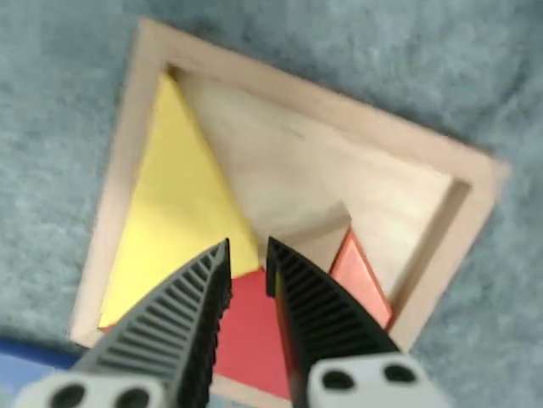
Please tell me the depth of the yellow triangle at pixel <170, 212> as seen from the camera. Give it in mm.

134

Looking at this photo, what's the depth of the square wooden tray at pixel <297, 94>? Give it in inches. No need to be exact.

5

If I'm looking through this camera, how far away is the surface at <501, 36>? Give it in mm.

110

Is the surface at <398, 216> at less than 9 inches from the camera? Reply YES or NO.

YES

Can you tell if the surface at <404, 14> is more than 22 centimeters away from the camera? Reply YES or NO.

NO

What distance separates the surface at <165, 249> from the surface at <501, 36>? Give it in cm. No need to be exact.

13

